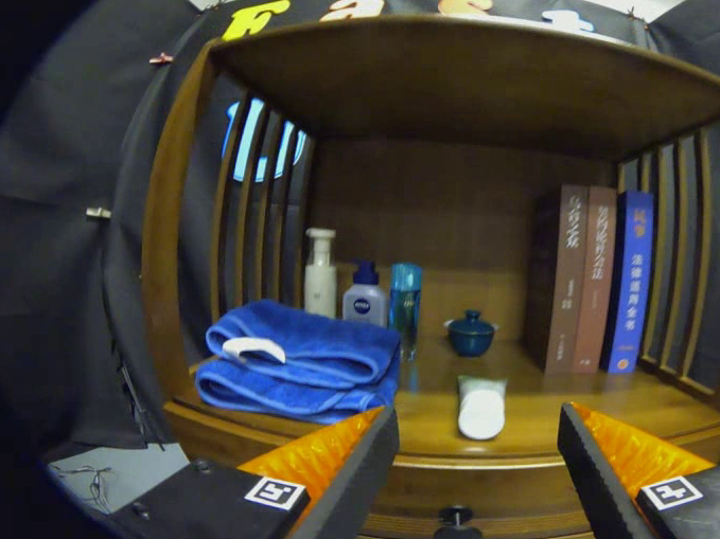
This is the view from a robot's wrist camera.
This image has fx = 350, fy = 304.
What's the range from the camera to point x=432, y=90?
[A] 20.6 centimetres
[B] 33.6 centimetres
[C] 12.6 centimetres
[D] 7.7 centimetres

[B]

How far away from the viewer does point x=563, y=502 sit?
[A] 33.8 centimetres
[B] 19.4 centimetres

[B]

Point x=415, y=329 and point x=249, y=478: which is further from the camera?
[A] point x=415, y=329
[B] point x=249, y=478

[A]

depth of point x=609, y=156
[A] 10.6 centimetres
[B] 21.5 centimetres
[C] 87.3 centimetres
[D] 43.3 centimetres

[D]

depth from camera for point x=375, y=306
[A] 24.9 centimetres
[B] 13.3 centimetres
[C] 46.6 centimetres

[C]

